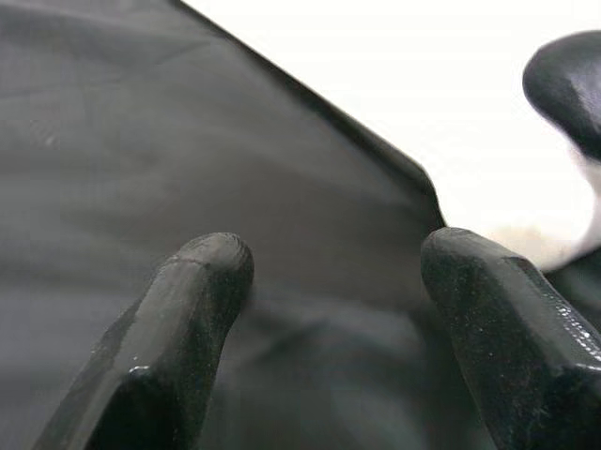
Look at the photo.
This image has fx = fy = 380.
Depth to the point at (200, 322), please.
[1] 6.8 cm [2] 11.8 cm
[1] 6.8 cm
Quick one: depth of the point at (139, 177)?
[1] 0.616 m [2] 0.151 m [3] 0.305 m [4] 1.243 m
[2] 0.151 m
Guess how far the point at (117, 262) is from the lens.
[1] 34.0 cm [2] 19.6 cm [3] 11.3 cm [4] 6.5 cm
[3] 11.3 cm
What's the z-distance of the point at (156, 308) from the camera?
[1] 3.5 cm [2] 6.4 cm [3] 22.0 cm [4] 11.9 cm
[2] 6.4 cm
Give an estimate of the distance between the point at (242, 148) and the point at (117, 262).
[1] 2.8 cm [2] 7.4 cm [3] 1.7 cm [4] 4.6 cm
[2] 7.4 cm
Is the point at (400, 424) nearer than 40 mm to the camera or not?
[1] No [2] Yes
[1] No
